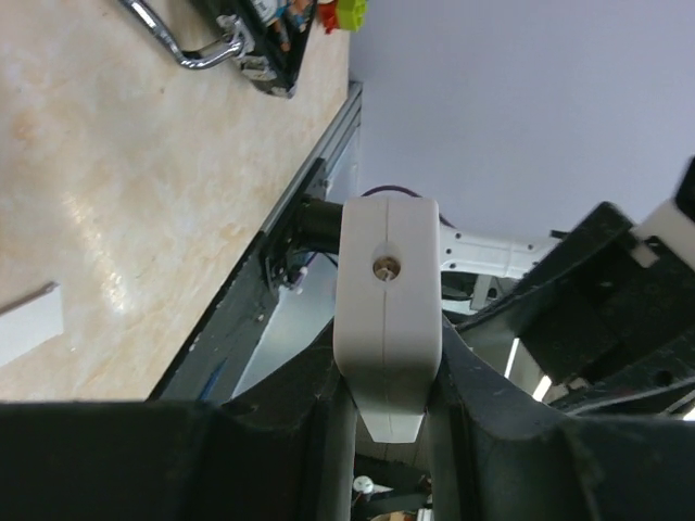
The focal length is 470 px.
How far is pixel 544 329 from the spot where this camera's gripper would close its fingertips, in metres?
0.152

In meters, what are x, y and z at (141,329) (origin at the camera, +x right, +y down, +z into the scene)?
(-0.135, 0.046, 0.322)

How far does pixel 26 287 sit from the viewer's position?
0.738ft

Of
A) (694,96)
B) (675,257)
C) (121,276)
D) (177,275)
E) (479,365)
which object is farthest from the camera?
(694,96)

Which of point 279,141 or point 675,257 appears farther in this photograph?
point 279,141

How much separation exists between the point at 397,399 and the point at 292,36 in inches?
13.82

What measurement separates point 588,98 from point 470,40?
0.651 feet

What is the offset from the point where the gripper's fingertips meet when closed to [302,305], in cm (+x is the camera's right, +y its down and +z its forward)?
(-7.8, 4.7, 55.2)

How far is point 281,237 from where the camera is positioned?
52.6cm

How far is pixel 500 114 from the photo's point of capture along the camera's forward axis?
73.5cm

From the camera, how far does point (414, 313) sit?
0.093m

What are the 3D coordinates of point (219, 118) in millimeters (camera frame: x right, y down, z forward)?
(-94, -106, 359)

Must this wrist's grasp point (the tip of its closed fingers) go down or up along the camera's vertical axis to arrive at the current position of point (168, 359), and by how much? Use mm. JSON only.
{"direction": "down", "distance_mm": 56}

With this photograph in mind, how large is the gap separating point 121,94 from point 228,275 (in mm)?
209

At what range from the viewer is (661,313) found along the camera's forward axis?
0.726ft

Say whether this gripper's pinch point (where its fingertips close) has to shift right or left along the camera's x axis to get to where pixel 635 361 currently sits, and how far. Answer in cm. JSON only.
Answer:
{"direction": "right", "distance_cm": 13.1}

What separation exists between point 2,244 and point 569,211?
821mm

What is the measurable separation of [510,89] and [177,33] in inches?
22.11

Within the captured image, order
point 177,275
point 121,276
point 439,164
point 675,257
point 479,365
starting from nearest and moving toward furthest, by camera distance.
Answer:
point 479,365 < point 675,257 < point 121,276 < point 177,275 < point 439,164

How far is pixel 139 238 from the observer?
0.974 ft

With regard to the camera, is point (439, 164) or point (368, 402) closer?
point (368, 402)

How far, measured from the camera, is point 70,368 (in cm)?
26.3

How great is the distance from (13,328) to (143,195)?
0.104 metres

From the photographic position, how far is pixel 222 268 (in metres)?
0.421

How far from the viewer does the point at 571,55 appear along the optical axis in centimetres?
64.4

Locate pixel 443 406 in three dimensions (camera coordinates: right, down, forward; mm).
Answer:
(21, 31, 99)
